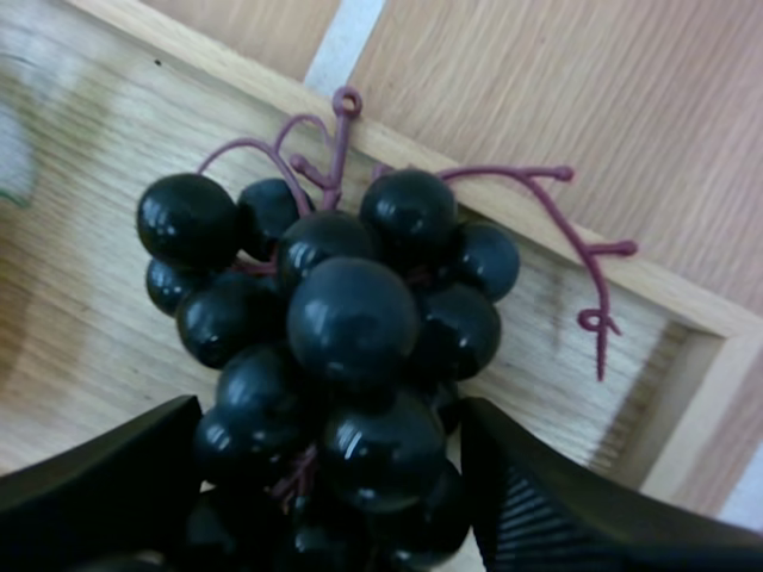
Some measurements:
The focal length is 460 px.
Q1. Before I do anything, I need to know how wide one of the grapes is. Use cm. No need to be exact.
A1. 2 cm

